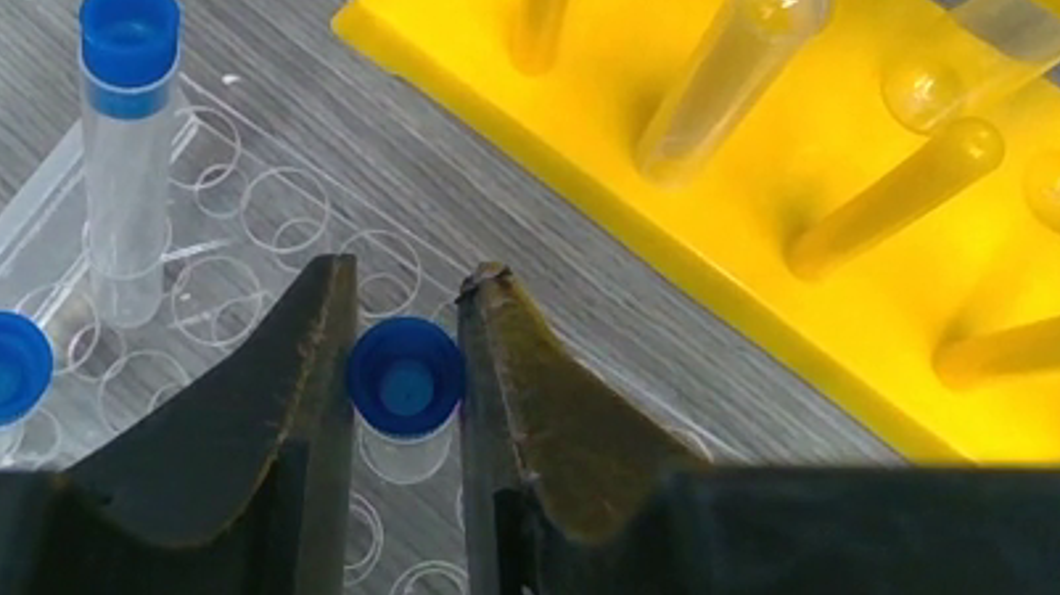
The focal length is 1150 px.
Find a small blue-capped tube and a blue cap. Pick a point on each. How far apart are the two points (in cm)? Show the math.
Small blue-capped tube: at (130, 14), depth ≈ 14.5 cm
Blue cap: at (403, 366), depth ≈ 12.7 cm
Difference in the image plane ≈ 5.4 cm
Depth difference = 14.5 − 12.7 = 1.8 cm
Distance = √(difference in the image plane² + depth difference²) = √(5.4² + 1.8²) = 5.7 cm
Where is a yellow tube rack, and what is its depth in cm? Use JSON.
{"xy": [1058, 247], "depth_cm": 21.0}
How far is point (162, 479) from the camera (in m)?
0.08
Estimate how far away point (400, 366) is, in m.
0.13
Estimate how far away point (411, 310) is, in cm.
21.9
